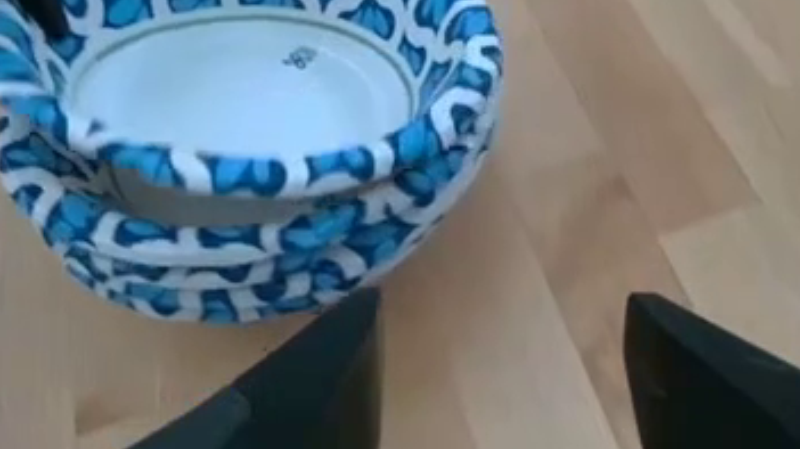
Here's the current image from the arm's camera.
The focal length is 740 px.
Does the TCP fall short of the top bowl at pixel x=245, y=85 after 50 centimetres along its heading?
nope

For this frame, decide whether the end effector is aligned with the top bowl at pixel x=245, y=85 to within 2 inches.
nope

